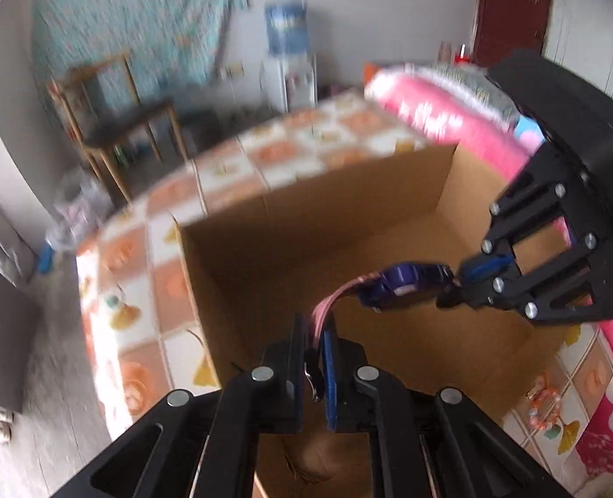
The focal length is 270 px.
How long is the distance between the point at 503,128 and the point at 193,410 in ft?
2.279

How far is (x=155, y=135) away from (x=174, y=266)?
137.4cm

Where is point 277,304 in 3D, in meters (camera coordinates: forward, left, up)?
(0.270, 0.029, -0.057)

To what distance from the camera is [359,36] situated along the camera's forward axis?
1.500 meters

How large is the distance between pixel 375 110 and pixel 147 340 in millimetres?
580

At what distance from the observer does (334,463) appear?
176 mm

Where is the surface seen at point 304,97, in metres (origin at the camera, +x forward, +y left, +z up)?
(1.521, 0.017, 0.972)

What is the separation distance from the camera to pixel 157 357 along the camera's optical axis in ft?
0.784

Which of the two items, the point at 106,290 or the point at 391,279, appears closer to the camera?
the point at 391,279

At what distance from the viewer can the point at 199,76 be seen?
128.7 cm

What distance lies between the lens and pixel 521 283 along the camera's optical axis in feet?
0.354

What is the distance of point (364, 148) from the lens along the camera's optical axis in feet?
1.447

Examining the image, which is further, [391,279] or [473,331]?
[473,331]

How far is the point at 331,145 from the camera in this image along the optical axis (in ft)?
1.495

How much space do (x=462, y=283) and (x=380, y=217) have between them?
0.157 m

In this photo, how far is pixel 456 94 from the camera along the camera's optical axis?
514 millimetres

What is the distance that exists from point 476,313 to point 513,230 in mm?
165

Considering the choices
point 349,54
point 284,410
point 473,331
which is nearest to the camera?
point 284,410

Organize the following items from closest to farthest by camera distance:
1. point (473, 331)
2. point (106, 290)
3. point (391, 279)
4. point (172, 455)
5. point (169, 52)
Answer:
point (172, 455)
point (391, 279)
point (473, 331)
point (106, 290)
point (169, 52)

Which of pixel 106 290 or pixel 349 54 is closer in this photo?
pixel 106 290

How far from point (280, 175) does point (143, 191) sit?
43.08 inches

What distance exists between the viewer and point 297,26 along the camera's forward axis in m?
1.147

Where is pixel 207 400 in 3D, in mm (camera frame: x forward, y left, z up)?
(67, 30, -45)
